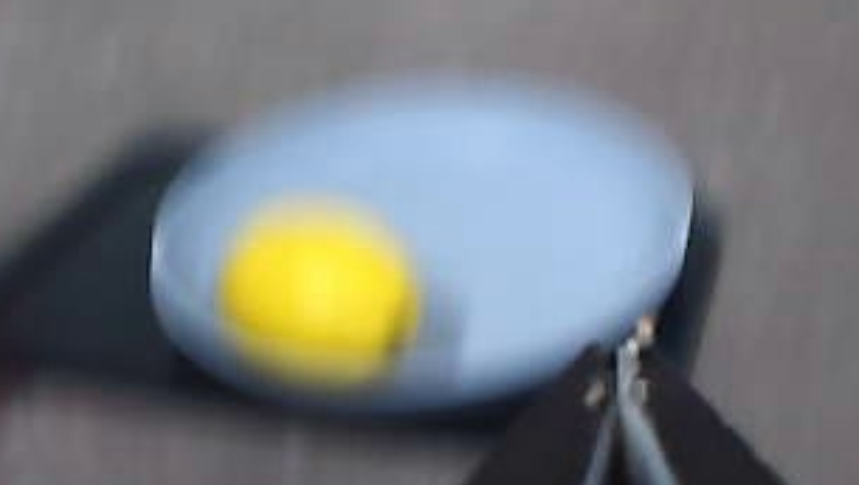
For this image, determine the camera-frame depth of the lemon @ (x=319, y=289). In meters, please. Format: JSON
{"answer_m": 0.407}

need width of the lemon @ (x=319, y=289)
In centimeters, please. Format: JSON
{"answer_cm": 6.5}

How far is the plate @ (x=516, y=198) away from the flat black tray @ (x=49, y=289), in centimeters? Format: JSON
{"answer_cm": 18.0}

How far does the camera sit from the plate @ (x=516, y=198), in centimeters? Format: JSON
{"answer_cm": 52.3}

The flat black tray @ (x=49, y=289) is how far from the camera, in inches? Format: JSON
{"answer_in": 18.9}

